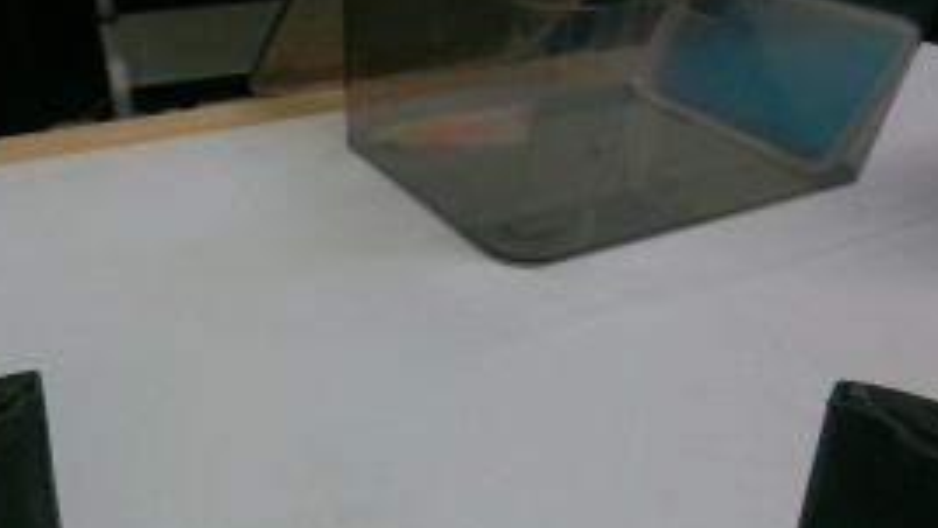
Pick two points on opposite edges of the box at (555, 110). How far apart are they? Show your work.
Actual size ≈ 25.4 cm
Edges: (348, 110), (887, 110)
Size in pixels = 887 − 348 = 539 px
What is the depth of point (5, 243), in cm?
32.7
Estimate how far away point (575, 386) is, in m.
0.252
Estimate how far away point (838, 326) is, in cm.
28.0
